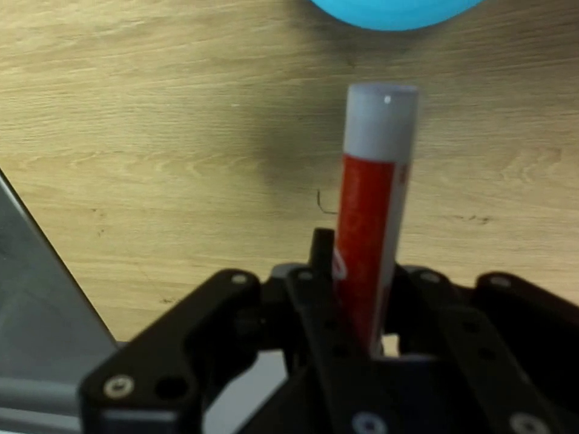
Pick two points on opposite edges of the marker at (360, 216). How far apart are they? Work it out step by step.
Real size ≈ 1.7 cm
Edges: (338, 214), (401, 221)
Apparent size = √((401 - 338)² + (221 - 214)²) = 63 px
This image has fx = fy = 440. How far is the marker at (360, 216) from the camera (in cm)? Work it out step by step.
Distance from the camera = focal length · real size / apparent size = 440 · 1.7 / 63 = 11.9 cm
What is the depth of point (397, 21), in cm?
18.3
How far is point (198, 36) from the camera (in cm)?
27.6
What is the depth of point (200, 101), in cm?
30.9
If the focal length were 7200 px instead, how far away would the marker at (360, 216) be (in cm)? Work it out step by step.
Distance from the camera = focal length · real size / apparent size = 7200 · 1.7 / 63 = 194.3 cm
